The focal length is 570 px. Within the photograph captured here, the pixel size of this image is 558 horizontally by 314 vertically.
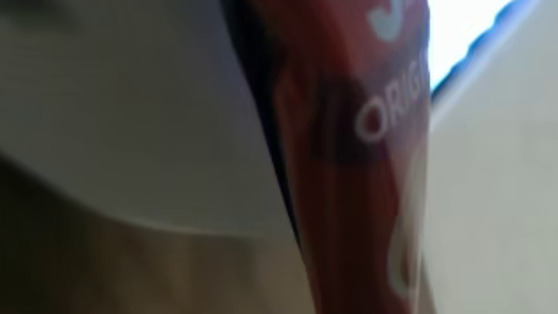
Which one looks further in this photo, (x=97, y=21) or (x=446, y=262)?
(x=446, y=262)

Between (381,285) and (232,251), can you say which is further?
(232,251)

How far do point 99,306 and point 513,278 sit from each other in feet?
0.941

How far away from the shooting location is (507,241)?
0.317m

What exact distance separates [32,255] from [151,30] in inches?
2.21

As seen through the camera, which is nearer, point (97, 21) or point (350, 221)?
point (350, 221)

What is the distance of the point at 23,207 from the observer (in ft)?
0.396

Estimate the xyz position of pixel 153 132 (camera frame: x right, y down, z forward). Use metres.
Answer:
(-0.030, -0.006, 0.147)

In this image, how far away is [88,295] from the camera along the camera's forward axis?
0.453 ft

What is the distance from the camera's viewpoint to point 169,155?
15.3 centimetres

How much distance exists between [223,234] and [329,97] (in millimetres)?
121

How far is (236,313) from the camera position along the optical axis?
7.57 inches

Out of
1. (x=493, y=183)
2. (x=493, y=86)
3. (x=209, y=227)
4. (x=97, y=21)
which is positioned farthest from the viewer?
(x=493, y=183)

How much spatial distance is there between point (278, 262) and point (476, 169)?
0.128 m

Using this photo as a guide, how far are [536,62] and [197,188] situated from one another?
140 mm

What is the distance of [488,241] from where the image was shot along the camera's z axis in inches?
12.83

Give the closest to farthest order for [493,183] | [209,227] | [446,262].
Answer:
[209,227] → [493,183] → [446,262]

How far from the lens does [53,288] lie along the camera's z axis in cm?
13.0

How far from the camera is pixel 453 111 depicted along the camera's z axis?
25.8 cm

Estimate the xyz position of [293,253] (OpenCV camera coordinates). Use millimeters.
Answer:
(6, 37, 219)

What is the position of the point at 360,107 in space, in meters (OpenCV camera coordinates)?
(0.009, -0.005, 0.064)

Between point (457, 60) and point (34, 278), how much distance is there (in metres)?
0.179

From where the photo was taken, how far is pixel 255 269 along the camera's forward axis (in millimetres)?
197
